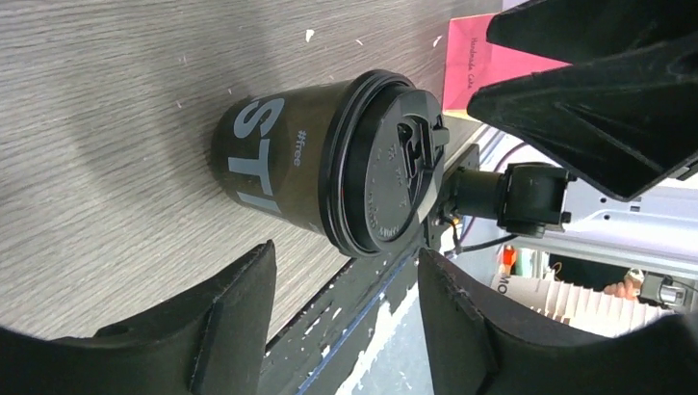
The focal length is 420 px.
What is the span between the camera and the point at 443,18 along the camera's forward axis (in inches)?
18.95

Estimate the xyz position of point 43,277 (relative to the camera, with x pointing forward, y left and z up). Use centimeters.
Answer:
(17.1, 12.6, -3.3)

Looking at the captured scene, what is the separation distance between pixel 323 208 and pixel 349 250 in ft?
0.09

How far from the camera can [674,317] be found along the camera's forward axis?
0.04 metres

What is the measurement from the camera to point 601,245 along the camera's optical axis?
706mm

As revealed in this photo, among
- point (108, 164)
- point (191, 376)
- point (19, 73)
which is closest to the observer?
point (191, 376)

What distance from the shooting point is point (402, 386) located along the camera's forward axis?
51.9 cm

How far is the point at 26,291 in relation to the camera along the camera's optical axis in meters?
0.17

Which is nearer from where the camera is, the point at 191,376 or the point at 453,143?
the point at 191,376

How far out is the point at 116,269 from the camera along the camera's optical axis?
0.20 m

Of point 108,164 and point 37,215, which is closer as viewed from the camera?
point 37,215

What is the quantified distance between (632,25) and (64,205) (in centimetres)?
26.4

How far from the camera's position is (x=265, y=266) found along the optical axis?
0.13 meters

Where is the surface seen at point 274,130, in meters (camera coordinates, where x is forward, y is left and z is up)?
(0.195, 0.035, 0.031)

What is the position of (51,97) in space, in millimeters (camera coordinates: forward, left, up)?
(165, 118, 40)

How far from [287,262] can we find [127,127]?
0.486ft

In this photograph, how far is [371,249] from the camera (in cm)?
19.6

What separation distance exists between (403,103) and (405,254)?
1.035ft

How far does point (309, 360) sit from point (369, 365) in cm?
11.0

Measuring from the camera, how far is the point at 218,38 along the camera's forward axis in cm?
22.7

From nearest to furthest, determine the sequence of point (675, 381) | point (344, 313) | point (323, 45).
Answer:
point (675, 381), point (323, 45), point (344, 313)

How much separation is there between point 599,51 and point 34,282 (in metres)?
0.28

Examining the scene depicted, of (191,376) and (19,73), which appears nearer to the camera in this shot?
(191,376)
